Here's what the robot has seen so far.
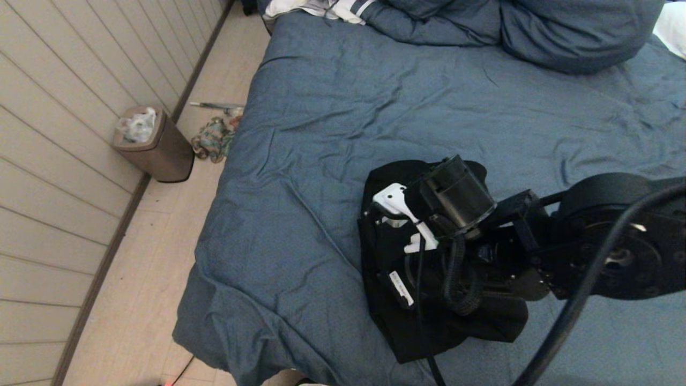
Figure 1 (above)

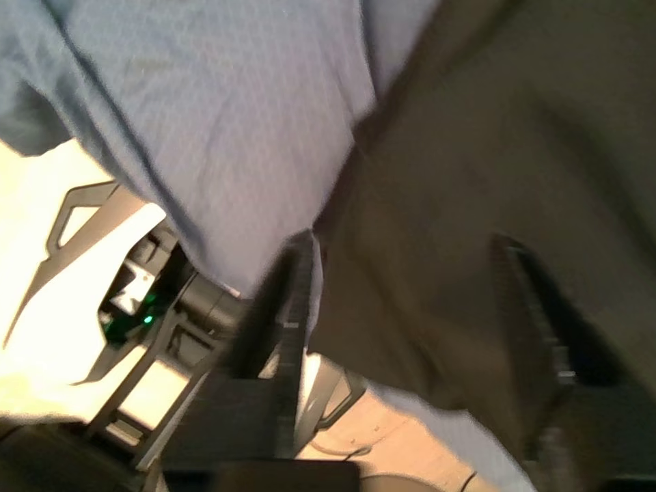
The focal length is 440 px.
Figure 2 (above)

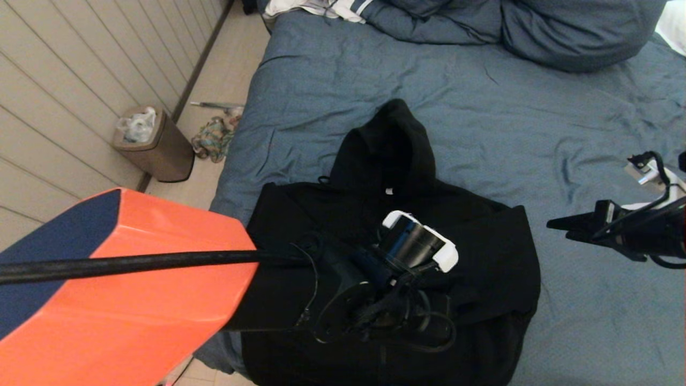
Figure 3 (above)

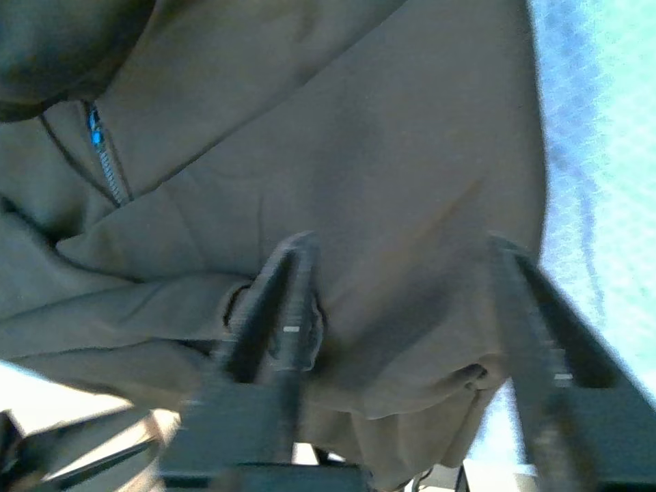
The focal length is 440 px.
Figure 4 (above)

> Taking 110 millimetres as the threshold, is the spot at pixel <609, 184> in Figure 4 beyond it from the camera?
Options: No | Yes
Yes
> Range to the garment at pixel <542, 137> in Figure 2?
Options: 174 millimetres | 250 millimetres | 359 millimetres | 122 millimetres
174 millimetres
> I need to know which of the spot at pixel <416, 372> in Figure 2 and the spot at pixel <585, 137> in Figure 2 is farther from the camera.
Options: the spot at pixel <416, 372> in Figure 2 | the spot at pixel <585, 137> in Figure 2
the spot at pixel <416, 372> in Figure 2
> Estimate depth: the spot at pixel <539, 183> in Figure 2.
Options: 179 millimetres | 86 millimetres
179 millimetres
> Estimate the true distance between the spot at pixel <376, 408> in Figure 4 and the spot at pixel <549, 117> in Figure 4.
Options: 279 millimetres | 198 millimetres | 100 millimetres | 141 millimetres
198 millimetres
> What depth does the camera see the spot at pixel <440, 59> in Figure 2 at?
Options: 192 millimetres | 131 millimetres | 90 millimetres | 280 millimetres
192 millimetres
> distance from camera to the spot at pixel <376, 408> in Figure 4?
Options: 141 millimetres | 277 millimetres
277 millimetres
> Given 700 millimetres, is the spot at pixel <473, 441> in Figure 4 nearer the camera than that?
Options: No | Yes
Yes
